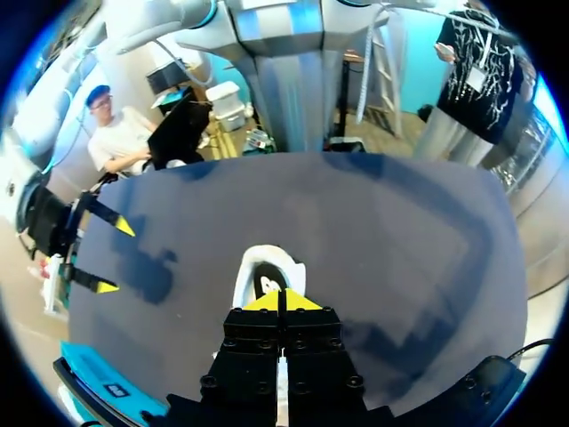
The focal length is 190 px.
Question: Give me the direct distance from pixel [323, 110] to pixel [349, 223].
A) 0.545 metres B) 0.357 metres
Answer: A) 0.545 metres

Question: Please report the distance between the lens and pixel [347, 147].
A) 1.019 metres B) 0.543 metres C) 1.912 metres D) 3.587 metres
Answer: A) 1.019 metres

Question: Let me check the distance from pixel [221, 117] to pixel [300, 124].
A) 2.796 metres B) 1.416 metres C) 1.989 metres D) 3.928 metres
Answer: B) 1.416 metres

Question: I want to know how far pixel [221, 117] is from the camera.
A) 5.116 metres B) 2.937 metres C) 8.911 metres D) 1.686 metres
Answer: D) 1.686 metres

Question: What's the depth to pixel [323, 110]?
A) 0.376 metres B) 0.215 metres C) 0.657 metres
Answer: C) 0.657 metres

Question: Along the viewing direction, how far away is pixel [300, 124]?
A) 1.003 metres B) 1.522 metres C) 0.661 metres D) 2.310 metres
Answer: C) 0.661 metres

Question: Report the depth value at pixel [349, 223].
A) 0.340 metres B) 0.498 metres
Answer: A) 0.340 metres

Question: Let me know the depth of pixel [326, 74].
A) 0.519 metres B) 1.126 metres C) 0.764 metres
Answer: A) 0.519 metres

